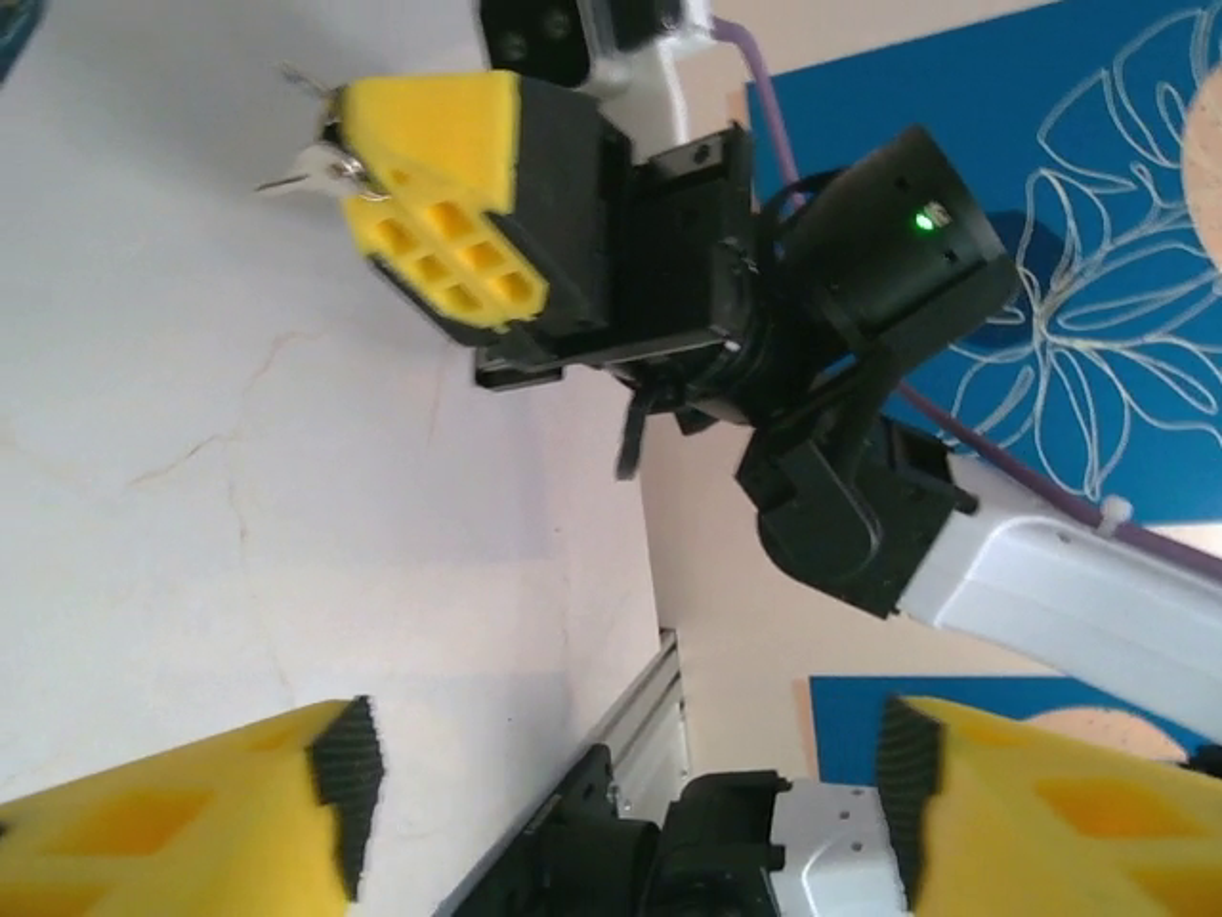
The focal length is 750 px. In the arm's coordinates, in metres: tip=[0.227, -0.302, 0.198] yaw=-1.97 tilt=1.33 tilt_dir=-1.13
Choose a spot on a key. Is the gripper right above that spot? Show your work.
Key: at (306, 172)
Spot straight below the gripper: left of the image
Error right in the image ≈ 0.010 m
Error up in the image ≈ 0.119 m
Image right, in the arm's axes = (cos(yaw), sin(yaw)) = (cos(-1.97), sin(-1.97)) = (-0.389, -0.921)
Image up, in the arm's axes = (-sin(yaw), cos(yaw)) = (0.921, -0.389)
Move = error right × image right + error up × image up = 0.010 × (-0.389, -0.921) + 0.119 × (0.921, -0.389) = (0.106, -0.056) m
New position = tip + move = (0.227, -0.302) + (0.106, -0.056) = (0.333, -0.358) m
Distance to move = √(0.106² + (-0.056)²) = 0.120 m
Lined up (within 0.02 m)? 0.120 ≥ 0.02, so no
